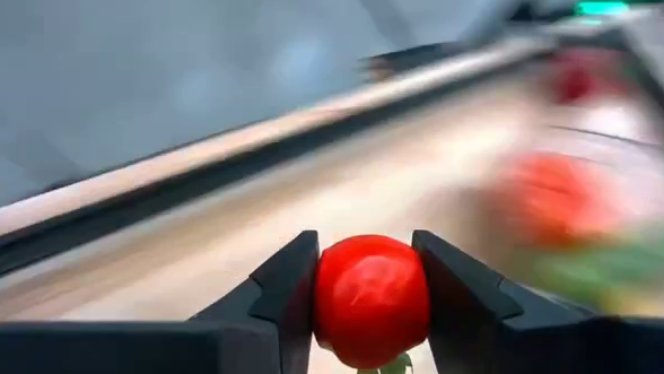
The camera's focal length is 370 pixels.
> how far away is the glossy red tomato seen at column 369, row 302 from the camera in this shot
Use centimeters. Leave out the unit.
8.1
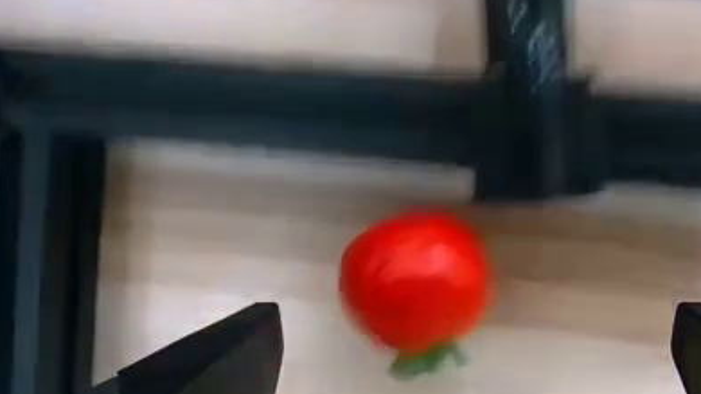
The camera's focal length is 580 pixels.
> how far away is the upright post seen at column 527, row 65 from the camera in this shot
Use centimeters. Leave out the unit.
10.7
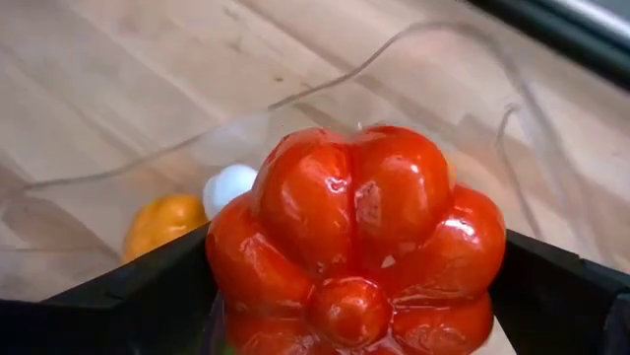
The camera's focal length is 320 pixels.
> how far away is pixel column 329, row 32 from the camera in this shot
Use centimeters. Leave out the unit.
25.3
